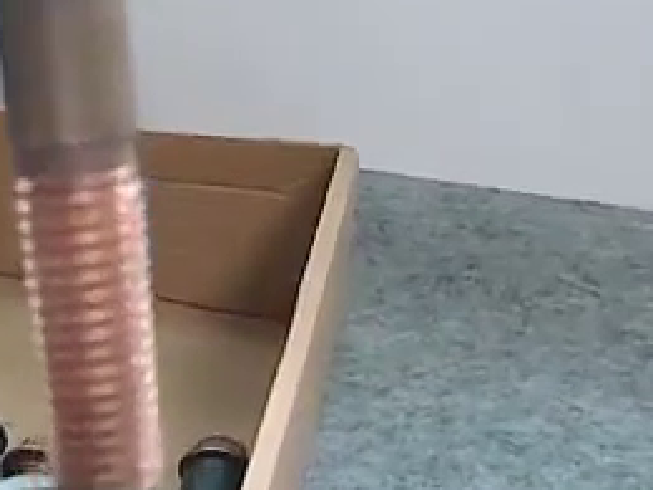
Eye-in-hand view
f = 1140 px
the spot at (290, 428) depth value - 25.6 cm
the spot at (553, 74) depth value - 42.7 cm
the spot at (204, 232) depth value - 37.1 cm
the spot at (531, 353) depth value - 37.4 cm
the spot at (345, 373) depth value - 36.1 cm
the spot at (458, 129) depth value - 44.6 cm
